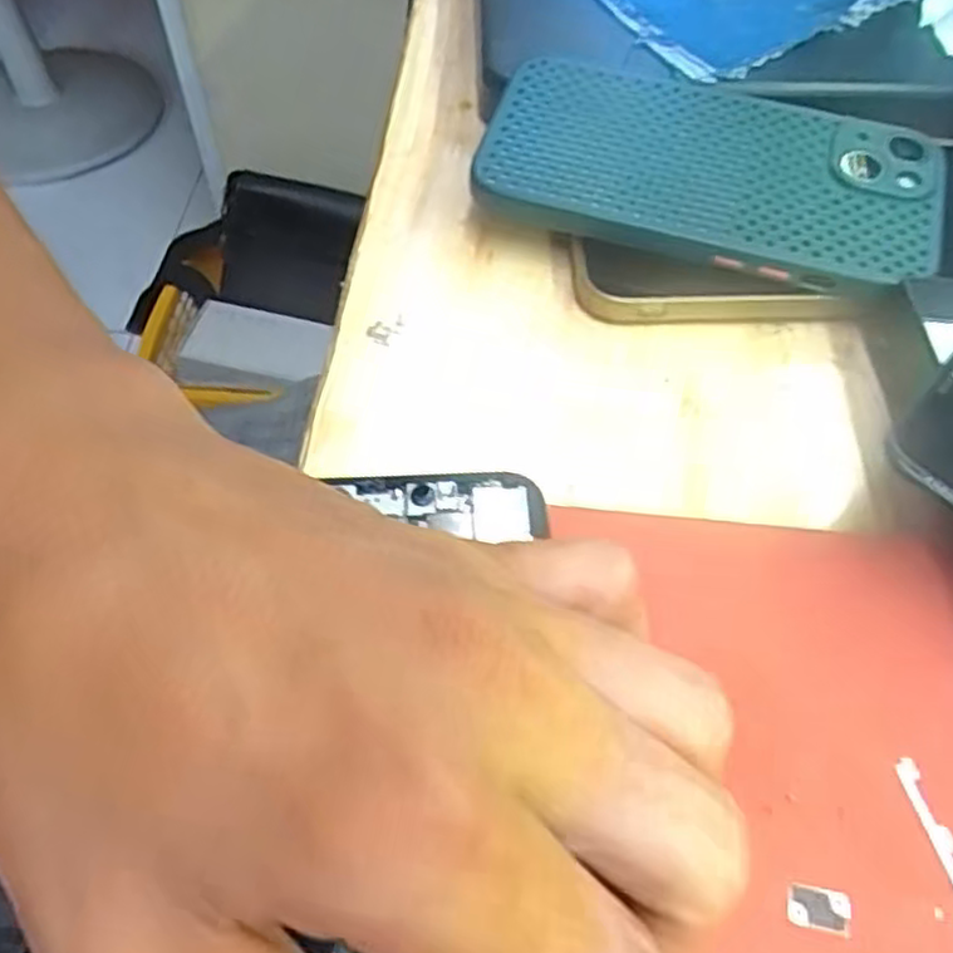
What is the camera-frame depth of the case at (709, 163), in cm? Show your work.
Opposite edges: (484, 130), (942, 227)
Physical size across the view ≈ 15.3 cm
Apparent size = √((942 - 484)² + (227 - 130)²) = 468 px
Focal length ≈ 840 px
Distance = focal length × physical size / apparent size = 840 × 15.3 / 468 = 27.5 cm
